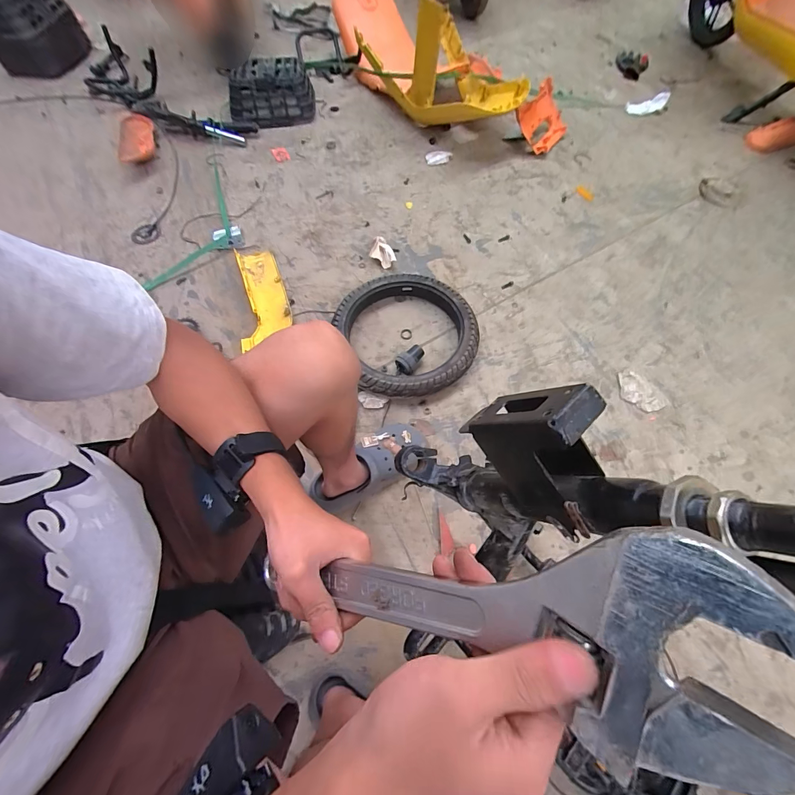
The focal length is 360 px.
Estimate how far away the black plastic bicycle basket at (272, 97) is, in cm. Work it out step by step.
Edges: (228, 92), (314, 92)
Physical size ≈ 29.1 cm
Apparent size = 314 - 228 = 86 px
Depth = focal length × physical size / apparent size = 360 × 29.1 / 86 = 121.8 cm
